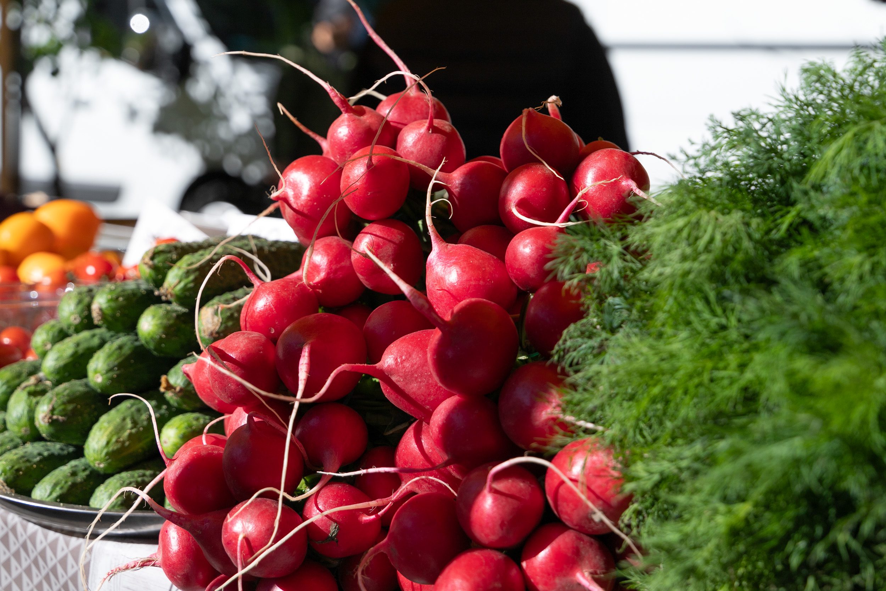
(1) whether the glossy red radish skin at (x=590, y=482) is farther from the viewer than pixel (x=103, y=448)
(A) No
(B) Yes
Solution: A
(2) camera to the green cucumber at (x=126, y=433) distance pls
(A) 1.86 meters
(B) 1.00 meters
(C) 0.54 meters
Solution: C
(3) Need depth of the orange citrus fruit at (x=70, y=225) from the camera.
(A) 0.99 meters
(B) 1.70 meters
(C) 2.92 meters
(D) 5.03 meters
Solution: A
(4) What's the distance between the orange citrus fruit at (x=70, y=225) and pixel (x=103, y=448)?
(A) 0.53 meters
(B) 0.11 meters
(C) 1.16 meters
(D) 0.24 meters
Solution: A
